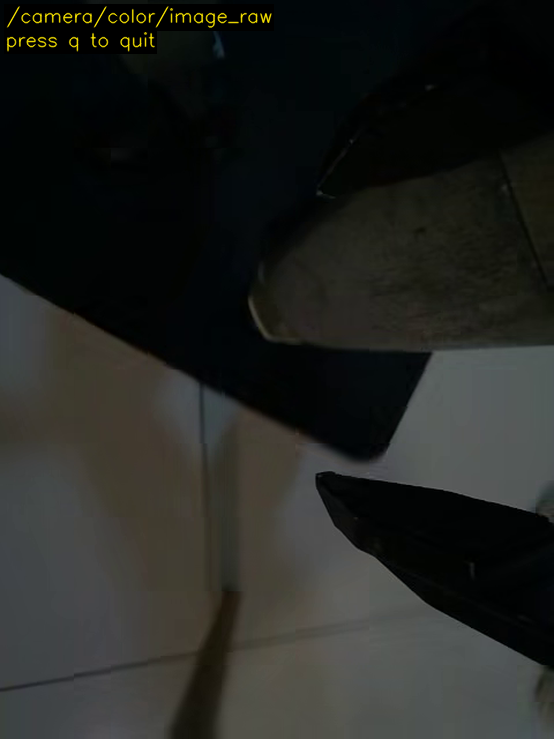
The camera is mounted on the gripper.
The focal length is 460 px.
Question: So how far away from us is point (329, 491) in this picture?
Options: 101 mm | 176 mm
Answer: 101 mm

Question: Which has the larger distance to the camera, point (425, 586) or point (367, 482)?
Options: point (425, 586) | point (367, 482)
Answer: point (367, 482)

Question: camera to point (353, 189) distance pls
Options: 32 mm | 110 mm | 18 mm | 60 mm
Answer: 110 mm

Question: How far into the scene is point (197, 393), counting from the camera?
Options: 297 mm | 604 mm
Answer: 604 mm

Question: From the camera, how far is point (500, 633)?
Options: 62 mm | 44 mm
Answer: 62 mm

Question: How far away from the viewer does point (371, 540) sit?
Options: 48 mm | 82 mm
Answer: 82 mm

